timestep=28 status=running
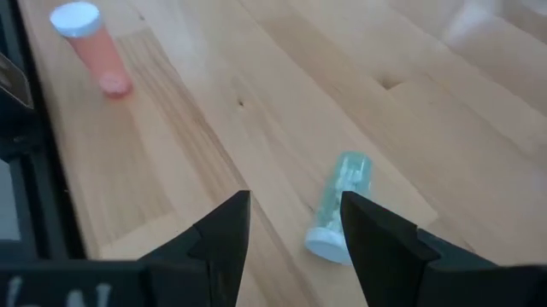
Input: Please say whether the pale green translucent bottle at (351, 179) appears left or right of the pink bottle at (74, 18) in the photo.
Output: Right
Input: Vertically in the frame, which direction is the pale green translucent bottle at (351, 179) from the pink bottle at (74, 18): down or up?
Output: Down
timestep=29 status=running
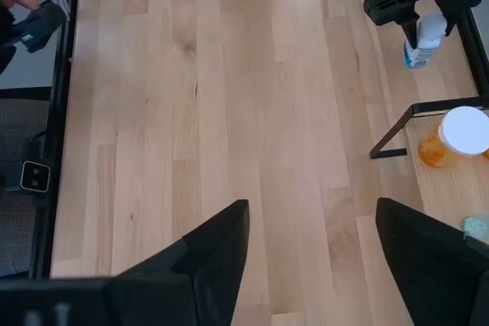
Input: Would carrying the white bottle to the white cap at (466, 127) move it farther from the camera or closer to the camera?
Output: Closer
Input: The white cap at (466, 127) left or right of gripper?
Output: Right
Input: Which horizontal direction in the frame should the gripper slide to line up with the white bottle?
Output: Right
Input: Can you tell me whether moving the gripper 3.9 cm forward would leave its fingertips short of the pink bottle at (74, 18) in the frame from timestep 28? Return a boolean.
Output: True
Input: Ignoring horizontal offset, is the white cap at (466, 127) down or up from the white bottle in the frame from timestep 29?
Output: Down
